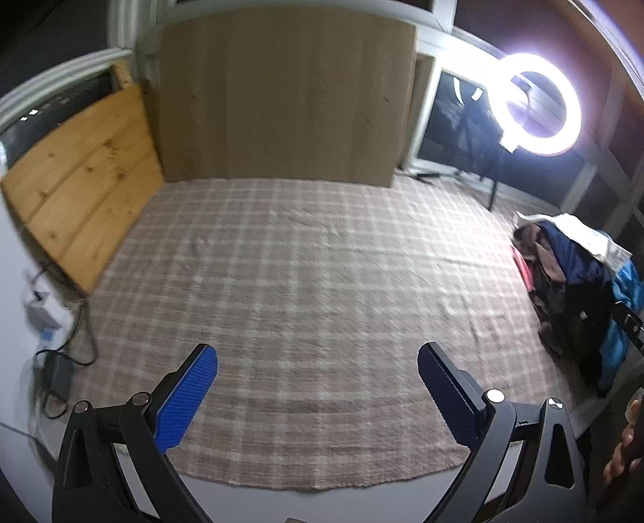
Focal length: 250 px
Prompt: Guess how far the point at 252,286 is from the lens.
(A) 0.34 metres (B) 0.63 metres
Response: (A) 0.34 metres

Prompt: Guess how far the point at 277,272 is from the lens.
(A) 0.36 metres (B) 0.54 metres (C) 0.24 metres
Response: (A) 0.36 metres

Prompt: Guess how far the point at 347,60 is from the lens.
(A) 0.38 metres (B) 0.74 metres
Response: (A) 0.38 metres

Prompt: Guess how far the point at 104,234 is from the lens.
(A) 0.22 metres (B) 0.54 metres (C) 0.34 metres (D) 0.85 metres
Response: (C) 0.34 metres

